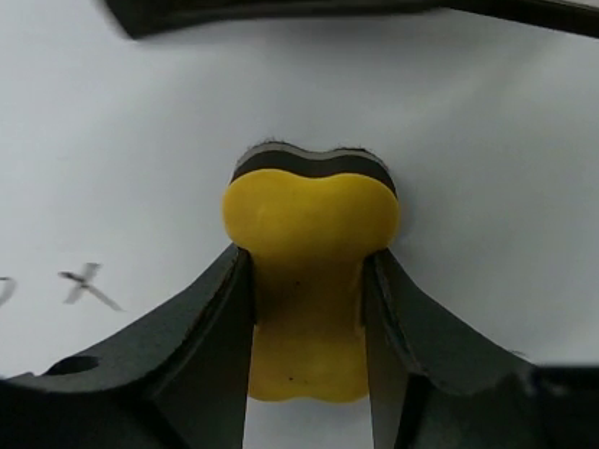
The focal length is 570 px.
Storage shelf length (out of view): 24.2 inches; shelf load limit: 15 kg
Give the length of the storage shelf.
The storage shelf is 24.2 inches long.
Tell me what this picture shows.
A black two-fingered gripper holds a yellow object with a dark, layered end against a white surface.
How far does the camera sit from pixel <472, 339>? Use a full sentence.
Pixel <472, 339> appears at a camera distance of 86 mm.
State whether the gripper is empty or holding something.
Holding something
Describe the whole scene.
Two black gripper fingers reach in from the bottom and grasp a yellow, waisted object with a grey and black layer at its far end. Behind it is a pale white surface with a few dark marks on the left, including one shaped like an x. A blurry dark, elongated object runs across the top.
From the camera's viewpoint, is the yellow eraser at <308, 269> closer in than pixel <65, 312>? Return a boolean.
true
